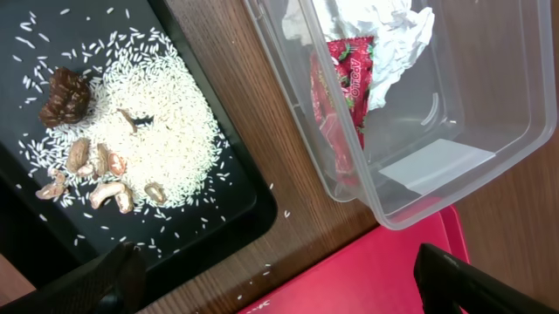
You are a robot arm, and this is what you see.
Query: Gripper needs to go left or right to reach the black tray at (245, 203)?
[a] left
[b] right
Result: a
Query: How far in the gripper's pointing direction does the black tray at (245, 203) lie beyond the fingertips?
[a] 33.5 centimeters
[b] 16.2 centimeters
Result: b
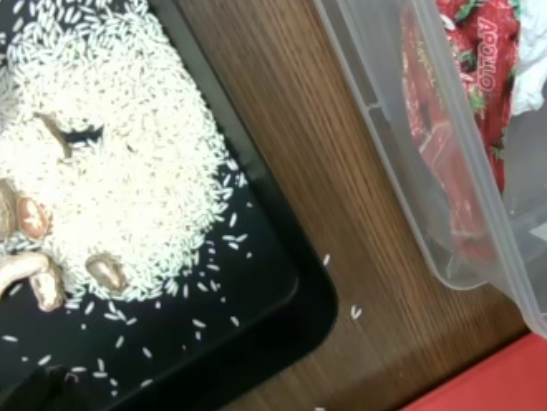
Query: Gripper needs to go left or right to reach the red wrapper at (476, 2)?
[a] left
[b] right
Result: b
Query: How far in the gripper's pointing direction does the red wrapper at (476, 2) lie beyond the fingertips?
[a] 19.7 centimeters
[b] 9.6 centimeters
[c] 4.7 centimeters
Result: a
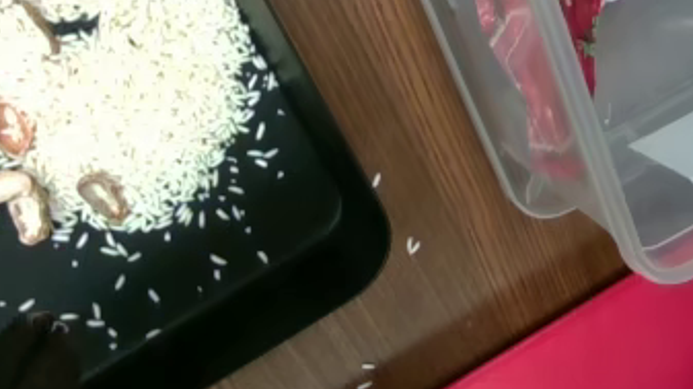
Query: Gripper needs to go left or right to reach the black tray at (227, 315)?
[a] right
[b] left
Result: b
Query: How far in the gripper's pointing direction does the black tray at (227, 315) lie beyond the fingertips?
[a] 13.8 centimeters
[b] 7.6 centimeters
Result: a
